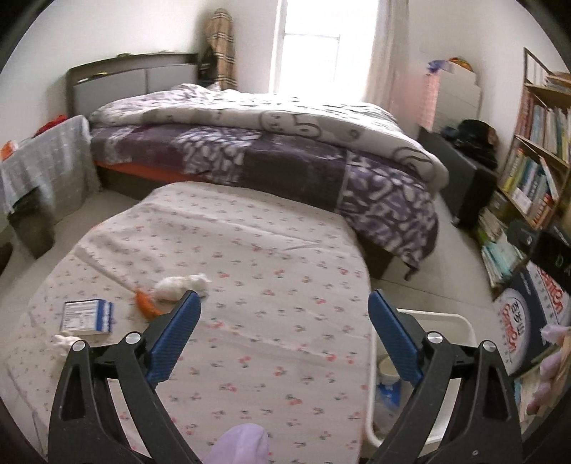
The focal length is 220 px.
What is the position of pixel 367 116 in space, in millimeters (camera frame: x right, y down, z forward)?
(476, -684, 1096)

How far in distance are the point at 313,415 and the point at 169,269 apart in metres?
0.304

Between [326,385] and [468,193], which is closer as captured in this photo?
[326,385]

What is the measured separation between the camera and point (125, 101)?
107.9 centimetres

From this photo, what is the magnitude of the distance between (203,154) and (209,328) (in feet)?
1.677

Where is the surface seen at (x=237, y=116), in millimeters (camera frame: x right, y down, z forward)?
(-165, -401, 668)

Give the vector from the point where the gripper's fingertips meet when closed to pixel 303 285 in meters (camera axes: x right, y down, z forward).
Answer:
(0.028, 0.044, 0.201)

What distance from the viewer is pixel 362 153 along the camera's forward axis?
1.862 feet

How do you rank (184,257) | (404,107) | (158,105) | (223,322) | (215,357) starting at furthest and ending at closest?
1. (404,107)
2. (158,105)
3. (184,257)
4. (223,322)
5. (215,357)

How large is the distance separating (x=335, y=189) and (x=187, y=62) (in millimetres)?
2364

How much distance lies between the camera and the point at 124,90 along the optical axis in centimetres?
110.6

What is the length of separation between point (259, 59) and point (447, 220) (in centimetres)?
256.2

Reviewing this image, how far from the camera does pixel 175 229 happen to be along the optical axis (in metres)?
0.399

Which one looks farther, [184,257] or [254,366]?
[184,257]

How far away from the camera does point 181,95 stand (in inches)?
56.46

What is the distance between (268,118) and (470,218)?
3.859 ft

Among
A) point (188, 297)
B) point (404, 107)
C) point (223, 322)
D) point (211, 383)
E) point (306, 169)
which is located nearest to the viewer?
point (188, 297)

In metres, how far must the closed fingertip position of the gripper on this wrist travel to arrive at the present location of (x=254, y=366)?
0.165

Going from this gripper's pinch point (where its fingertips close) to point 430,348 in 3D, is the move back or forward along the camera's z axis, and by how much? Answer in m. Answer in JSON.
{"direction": "back", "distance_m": 0.069}

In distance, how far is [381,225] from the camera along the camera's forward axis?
1.610 feet

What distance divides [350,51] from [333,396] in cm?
273.2

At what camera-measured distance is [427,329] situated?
0.306 metres

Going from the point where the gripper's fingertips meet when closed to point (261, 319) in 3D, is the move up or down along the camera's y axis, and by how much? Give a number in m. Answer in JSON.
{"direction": "down", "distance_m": 0.081}

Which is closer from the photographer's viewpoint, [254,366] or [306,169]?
[254,366]

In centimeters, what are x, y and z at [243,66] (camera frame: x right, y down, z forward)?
(-51.2, -205.9, 210.3)

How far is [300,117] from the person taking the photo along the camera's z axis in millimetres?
609

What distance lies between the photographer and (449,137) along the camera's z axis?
1.173 meters
